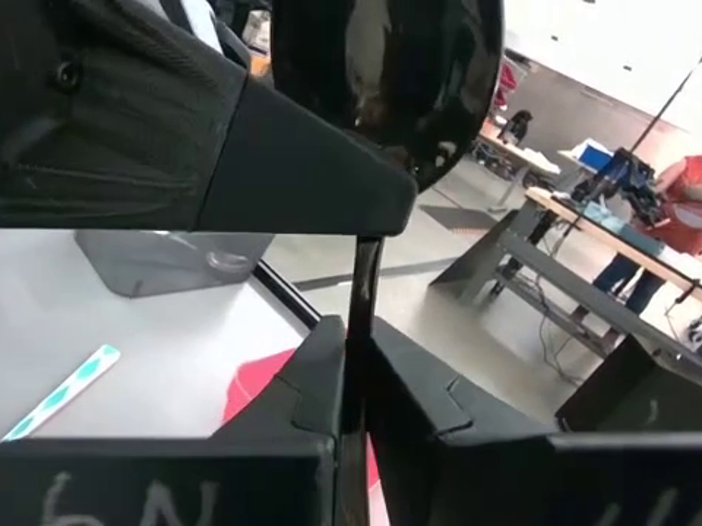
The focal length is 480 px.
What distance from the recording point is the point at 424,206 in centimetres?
470.0

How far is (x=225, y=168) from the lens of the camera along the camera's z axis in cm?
8.4

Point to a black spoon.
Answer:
[391,73]

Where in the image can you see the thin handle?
(356, 314)

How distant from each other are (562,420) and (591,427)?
217mm

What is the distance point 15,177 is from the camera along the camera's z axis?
76 millimetres

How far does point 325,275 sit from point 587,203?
164.8cm

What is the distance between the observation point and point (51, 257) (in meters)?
0.444

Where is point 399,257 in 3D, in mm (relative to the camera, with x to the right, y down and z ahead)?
(328, -38, 3307)

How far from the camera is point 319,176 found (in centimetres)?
8.8

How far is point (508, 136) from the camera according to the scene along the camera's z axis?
237.88 inches

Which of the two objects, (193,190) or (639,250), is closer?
(193,190)

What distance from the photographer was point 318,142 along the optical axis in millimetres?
86

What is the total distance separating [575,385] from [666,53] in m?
3.156

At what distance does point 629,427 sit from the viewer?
2203 mm

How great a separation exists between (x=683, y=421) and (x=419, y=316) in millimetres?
1264

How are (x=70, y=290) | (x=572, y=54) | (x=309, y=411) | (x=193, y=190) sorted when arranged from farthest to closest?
(x=572, y=54) > (x=70, y=290) > (x=193, y=190) > (x=309, y=411)

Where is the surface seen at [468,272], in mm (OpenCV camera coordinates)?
(769, 60, 3209)

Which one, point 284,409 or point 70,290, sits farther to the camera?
point 70,290
